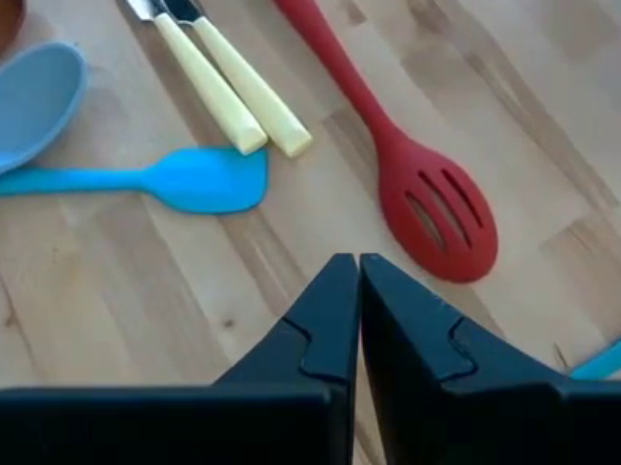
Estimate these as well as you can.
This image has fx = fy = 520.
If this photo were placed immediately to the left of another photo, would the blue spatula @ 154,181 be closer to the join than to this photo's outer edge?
no

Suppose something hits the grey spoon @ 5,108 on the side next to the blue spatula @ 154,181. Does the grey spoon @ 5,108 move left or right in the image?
left

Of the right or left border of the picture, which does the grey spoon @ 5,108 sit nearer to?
left

